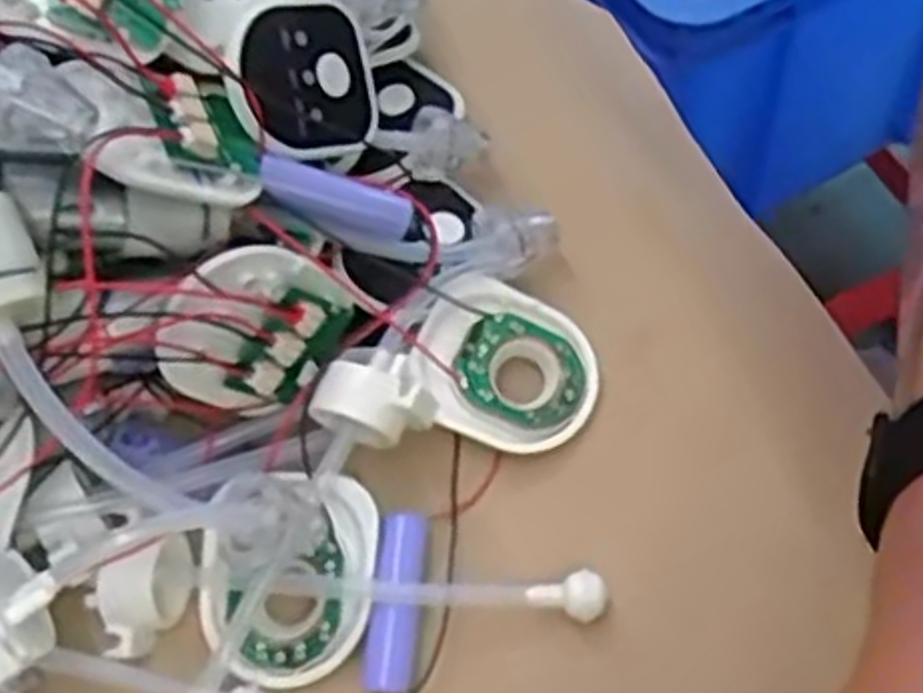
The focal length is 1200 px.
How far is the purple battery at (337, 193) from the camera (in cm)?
35.9
